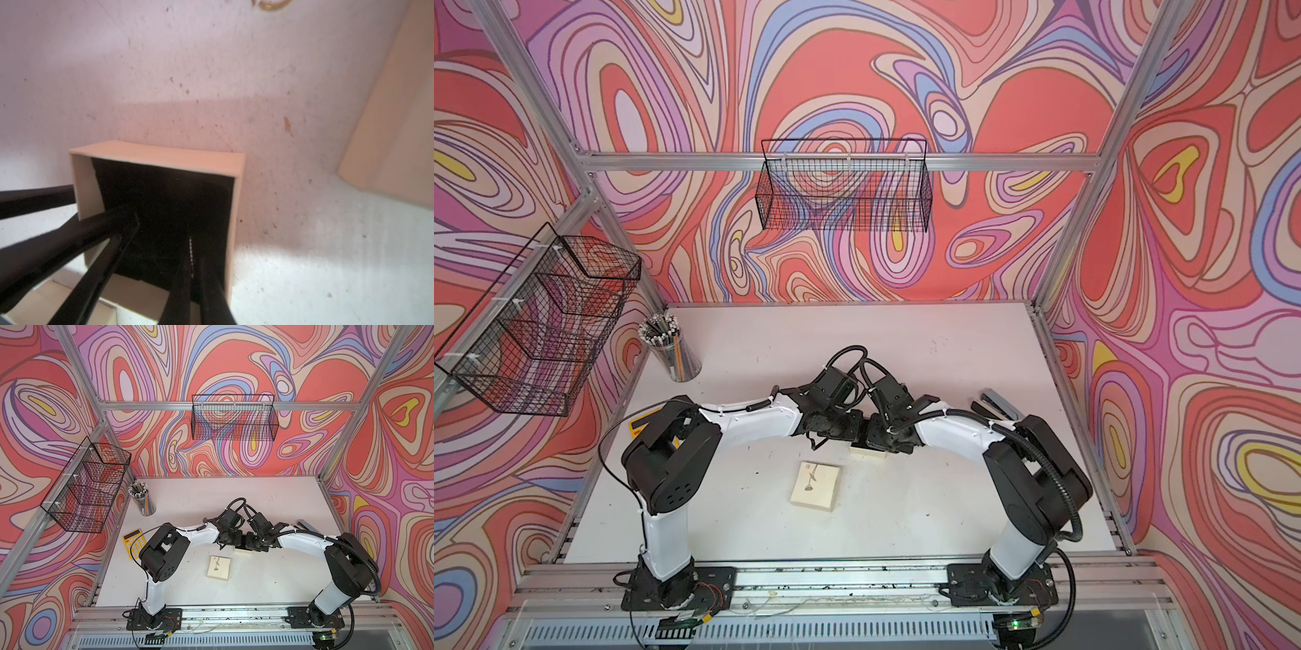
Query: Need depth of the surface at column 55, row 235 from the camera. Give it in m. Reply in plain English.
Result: Measured from the camera, the surface at column 55, row 235 is 0.071 m away.
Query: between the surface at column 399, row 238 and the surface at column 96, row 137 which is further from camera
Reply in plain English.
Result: From the camera's viewpoint, the farther of the surface at column 399, row 238 and the surface at column 96, row 137 is the surface at column 96, row 137.
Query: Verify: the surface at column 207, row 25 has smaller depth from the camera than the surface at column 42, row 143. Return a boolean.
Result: true
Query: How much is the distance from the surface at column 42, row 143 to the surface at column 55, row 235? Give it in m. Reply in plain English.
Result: The 3D distance between the surface at column 42, row 143 and the surface at column 55, row 235 comes to 0.106 m.
